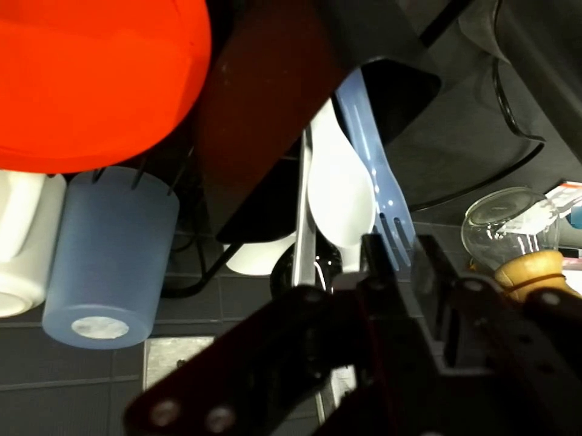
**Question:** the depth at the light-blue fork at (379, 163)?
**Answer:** About 193 millimetres from the camera.

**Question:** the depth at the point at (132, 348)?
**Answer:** About 388 millimetres from the camera.

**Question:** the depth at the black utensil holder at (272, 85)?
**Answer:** About 209 millimetres from the camera.

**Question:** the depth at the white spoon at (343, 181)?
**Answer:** About 192 millimetres from the camera.

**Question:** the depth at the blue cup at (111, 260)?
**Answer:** About 317 millimetres from the camera.

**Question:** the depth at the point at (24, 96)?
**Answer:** About 241 millimetres from the camera.

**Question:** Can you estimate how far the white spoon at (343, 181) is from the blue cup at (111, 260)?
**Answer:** I'd say 197 millimetres.

